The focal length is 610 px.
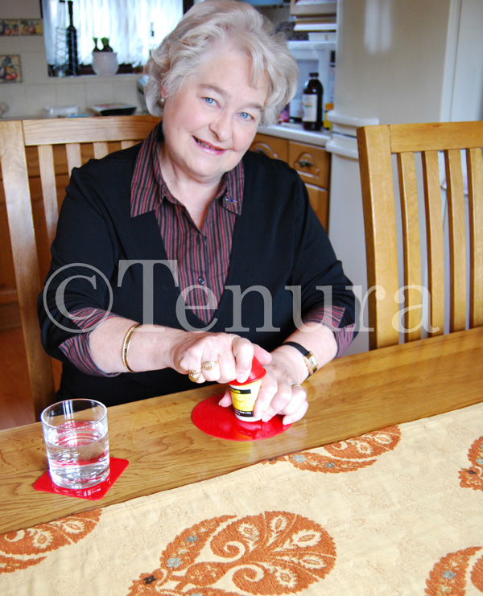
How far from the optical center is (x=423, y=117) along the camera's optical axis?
2.02 m

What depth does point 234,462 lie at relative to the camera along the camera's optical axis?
29.4 inches

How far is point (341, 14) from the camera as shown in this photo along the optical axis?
7.66 feet

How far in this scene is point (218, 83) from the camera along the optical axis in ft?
3.50

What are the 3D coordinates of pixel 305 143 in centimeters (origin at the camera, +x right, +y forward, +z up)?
(29, 271, 69)

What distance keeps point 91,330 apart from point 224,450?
30 cm

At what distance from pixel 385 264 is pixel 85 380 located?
61 cm

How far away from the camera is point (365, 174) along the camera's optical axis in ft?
3.67

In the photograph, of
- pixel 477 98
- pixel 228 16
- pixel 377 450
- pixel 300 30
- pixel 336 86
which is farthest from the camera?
pixel 300 30

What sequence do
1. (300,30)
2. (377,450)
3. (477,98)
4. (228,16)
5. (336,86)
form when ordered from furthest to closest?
1. (300,30)
2. (336,86)
3. (477,98)
4. (228,16)
5. (377,450)

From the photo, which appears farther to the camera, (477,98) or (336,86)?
(336,86)

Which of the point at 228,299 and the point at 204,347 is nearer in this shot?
the point at 204,347

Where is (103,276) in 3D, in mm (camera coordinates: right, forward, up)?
(-247, 1090, 39)

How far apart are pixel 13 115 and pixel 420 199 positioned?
2.41m

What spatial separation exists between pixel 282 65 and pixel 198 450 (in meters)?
0.73

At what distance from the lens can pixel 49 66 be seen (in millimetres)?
3627

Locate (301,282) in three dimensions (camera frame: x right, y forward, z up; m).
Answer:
(0.12, 1.23, 0.03)

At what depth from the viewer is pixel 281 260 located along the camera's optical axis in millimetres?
1209

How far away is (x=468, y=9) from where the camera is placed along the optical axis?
185 cm

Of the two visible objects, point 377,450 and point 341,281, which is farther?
point 341,281

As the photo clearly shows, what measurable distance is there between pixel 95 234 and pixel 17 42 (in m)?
2.88

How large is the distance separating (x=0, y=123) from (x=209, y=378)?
0.63m

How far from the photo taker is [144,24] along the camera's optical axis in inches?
154
